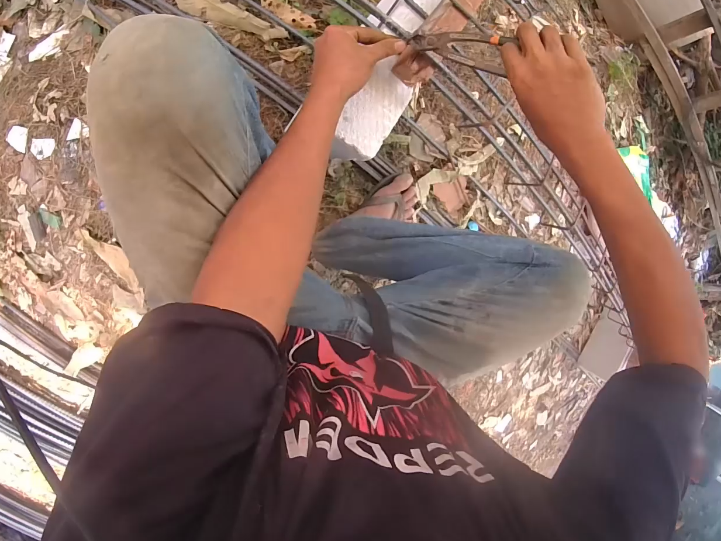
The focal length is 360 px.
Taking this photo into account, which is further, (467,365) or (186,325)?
(467,365)

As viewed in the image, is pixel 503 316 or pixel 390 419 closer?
pixel 390 419

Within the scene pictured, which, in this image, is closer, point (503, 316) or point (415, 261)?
point (503, 316)

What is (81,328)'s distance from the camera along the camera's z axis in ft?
1.841

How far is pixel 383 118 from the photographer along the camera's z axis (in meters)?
0.481

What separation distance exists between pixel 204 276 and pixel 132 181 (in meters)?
0.093

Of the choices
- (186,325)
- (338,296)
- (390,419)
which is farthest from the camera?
(338,296)

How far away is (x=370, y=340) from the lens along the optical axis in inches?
16.88

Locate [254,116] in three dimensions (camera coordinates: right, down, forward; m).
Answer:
(-0.092, -0.135, 0.287)

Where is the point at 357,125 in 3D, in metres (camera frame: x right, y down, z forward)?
(-0.002, -0.198, 0.467)

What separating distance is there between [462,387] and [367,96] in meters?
0.876

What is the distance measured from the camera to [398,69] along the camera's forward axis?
0.433 m

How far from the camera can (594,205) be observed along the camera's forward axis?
28.6 centimetres

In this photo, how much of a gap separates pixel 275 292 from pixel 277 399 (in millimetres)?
87

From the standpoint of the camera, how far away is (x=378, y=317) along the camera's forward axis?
0.436 metres

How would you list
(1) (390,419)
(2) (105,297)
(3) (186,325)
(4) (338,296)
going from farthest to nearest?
(2) (105,297) > (4) (338,296) > (1) (390,419) > (3) (186,325)

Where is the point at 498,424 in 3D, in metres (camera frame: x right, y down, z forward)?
(0.513, 0.561, 1.167)

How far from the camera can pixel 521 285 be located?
1.433ft

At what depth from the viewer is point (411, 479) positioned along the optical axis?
193 millimetres

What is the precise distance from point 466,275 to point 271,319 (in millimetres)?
304

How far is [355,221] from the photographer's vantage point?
2.132 feet

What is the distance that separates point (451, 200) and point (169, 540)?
2.682 feet

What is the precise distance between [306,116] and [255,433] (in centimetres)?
28.4
